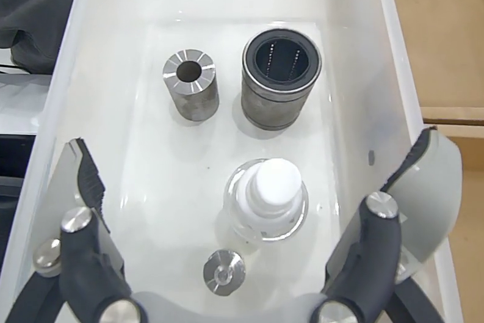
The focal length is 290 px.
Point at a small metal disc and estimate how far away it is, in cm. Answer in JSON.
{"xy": [224, 272], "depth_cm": 16.5}
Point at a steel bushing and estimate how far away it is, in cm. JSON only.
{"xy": [191, 84], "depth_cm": 20.8}
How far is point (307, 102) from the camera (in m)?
0.259
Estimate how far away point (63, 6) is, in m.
0.443
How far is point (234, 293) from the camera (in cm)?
20.7
